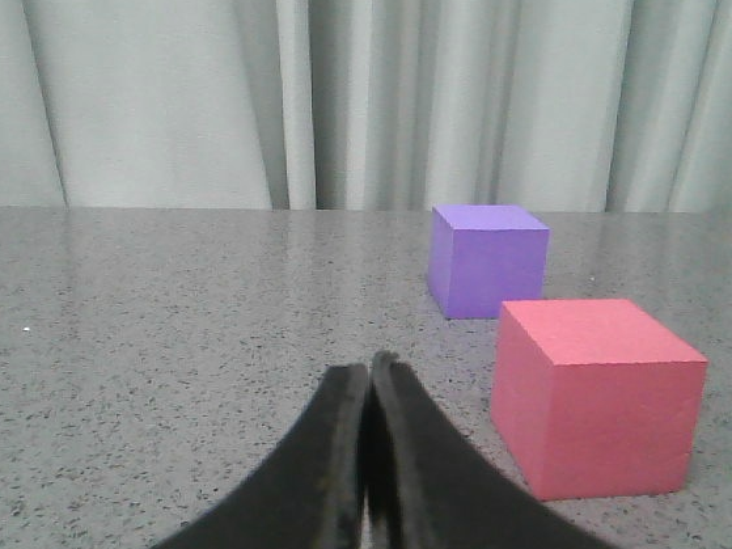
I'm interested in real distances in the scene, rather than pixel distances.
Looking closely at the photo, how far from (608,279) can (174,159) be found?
1.349 feet

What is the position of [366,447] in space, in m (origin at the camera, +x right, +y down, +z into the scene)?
(0.000, 0.028, 0.106)

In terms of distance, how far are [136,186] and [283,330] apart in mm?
327

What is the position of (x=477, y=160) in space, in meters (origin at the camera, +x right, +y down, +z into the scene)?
(0.115, -0.118, 0.661)

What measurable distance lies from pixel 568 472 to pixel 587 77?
19.22 inches

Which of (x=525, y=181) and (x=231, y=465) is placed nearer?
(x=231, y=465)

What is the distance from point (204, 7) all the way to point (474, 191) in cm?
31.6

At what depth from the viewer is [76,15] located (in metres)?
0.576

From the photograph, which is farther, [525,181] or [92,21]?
[525,181]

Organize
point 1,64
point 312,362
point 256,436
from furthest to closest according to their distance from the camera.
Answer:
point 1,64 → point 312,362 → point 256,436

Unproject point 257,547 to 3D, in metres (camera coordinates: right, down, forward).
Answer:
(-0.011, 0.026, 0.063)

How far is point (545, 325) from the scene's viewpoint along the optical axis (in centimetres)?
26.2

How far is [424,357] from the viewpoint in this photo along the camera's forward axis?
0.358 m

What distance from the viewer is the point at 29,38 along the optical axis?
1.895ft

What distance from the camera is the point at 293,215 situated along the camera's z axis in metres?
0.627

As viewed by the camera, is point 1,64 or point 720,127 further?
point 720,127

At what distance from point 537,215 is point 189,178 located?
35.5 centimetres

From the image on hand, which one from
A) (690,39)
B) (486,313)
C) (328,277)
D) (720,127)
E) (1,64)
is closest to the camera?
(486,313)

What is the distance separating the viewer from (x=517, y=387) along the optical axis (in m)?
0.268

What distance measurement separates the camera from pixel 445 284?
40.8cm

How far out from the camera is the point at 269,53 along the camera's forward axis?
24.15 inches

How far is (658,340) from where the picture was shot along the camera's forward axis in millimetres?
253

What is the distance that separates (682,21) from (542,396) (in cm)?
53.0
